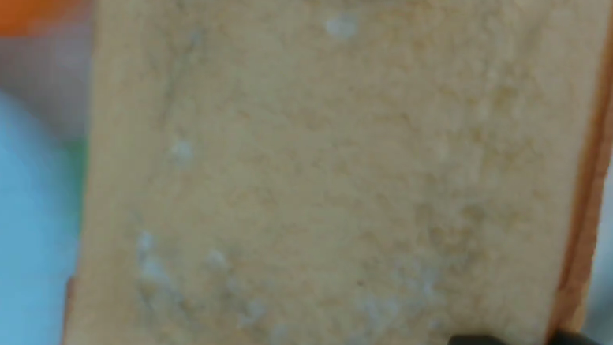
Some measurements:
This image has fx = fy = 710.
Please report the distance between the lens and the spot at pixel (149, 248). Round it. I'd say 16cm.
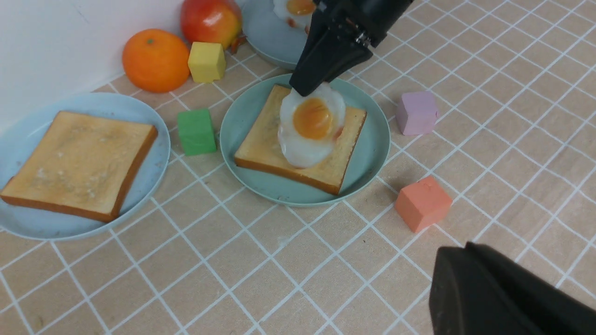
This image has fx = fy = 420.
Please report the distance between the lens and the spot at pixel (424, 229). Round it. I'd say 42cm.
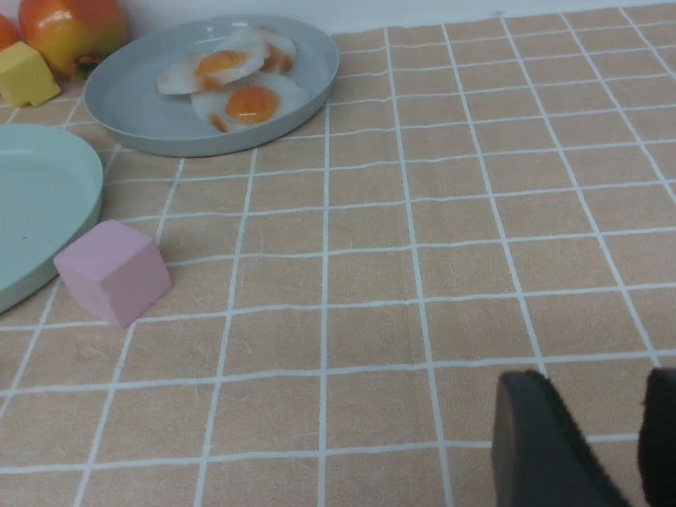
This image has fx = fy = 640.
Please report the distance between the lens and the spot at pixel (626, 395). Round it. I'd say 26cm.
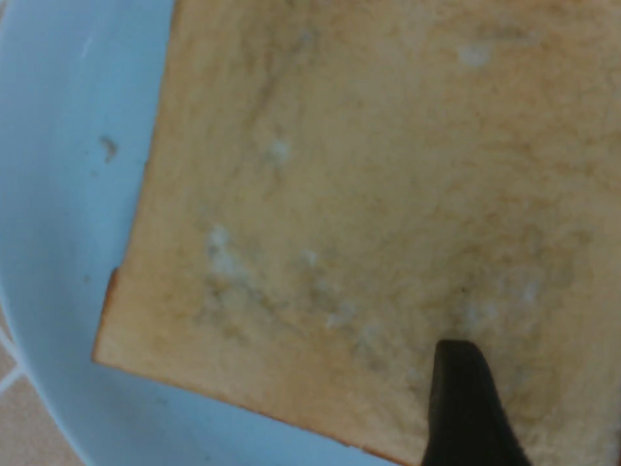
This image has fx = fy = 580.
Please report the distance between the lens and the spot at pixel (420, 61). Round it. I'd say 11cm.
